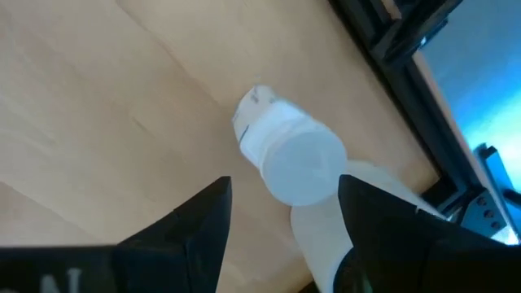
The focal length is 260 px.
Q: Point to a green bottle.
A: I can't answer that: there isn't a green bottle in the photo.
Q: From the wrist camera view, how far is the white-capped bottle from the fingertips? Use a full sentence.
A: The white-capped bottle sits 20mm from the gripper's fingertips.
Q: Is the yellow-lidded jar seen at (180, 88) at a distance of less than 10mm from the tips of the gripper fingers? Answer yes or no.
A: I can't see the yellow-lidded jar here.
